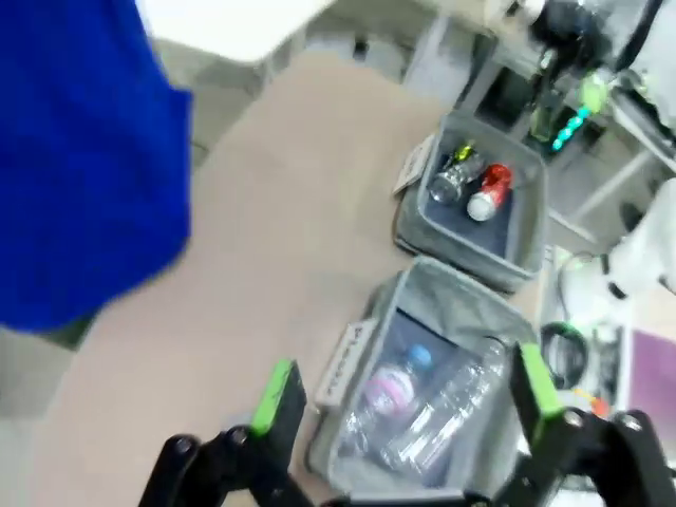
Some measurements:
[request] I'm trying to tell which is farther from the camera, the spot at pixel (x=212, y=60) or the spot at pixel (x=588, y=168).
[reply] the spot at pixel (x=588, y=168)
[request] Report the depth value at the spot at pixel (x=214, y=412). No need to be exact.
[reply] 417 mm
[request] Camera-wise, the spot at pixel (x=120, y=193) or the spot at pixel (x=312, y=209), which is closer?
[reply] the spot at pixel (x=120, y=193)
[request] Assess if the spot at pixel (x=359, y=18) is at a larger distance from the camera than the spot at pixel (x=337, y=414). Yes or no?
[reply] yes
